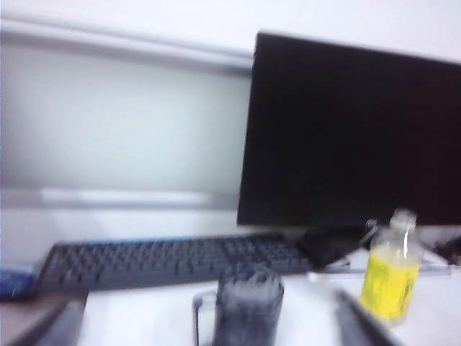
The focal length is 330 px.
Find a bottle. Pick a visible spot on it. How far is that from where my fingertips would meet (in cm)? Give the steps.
Where the fingertips would meet: pixel (204, 304), depth ~ 9.5 cm
Bottle: pixel (393, 277), depth ~ 45.3 cm
Forward = object depth - fingertip depth = 45.3 - 9.5 = 35.8 cm
Right of the fingertips ~ 22.6 cm
Down from the fingertips ~ 10.5 cm
Straight-line distance = sqrt(forward**2 + right**2 + down**2) = sqrt(35.8**2 + 22.6**2 + 10.5**2) = 43.6 cm
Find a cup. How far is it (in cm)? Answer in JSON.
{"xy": [249, 306], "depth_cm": 34.2}
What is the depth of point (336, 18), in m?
0.624
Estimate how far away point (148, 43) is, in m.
0.535
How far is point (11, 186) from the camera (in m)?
0.560
